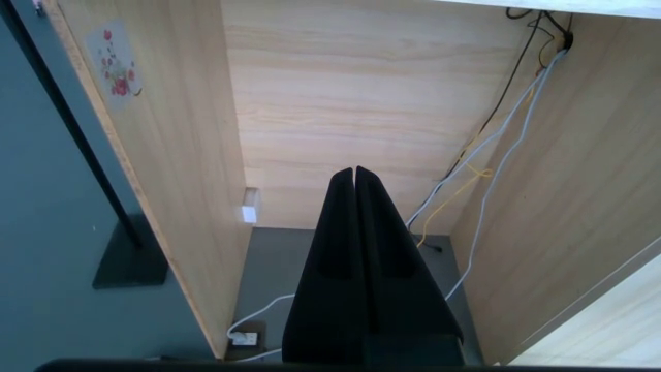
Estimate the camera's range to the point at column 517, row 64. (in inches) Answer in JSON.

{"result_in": 31.6}

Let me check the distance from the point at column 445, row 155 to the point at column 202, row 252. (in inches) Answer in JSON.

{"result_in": 28.0}

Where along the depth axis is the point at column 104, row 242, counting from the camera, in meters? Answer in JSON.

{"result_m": 1.090}

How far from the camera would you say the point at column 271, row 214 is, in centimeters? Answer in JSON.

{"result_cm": 118.6}

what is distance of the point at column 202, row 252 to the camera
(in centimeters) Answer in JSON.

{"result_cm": 69.4}

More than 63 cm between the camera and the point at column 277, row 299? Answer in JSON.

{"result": true}

